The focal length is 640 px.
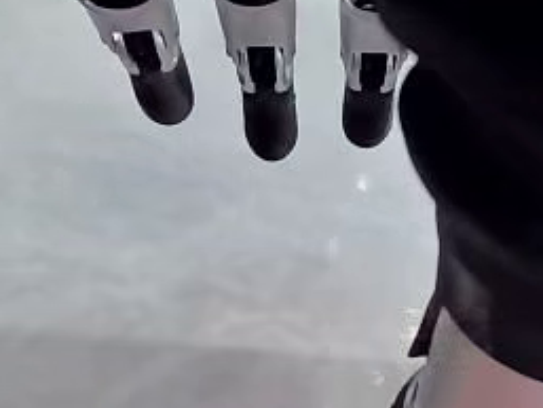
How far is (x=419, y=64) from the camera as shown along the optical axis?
0.220 feet

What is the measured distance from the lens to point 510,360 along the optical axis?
0.251 feet

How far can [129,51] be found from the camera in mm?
138

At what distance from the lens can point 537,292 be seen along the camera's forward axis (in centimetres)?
6.5

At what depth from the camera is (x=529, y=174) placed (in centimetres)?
5.8

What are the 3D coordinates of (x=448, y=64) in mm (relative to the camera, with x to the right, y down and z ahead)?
(16, -13, 57)

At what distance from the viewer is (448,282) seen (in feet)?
0.257

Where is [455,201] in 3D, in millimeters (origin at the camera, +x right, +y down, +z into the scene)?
(19, 0, 65)

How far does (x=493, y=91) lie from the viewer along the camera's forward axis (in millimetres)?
54

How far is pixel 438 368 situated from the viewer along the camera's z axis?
0.093m

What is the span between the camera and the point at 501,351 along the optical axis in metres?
0.076
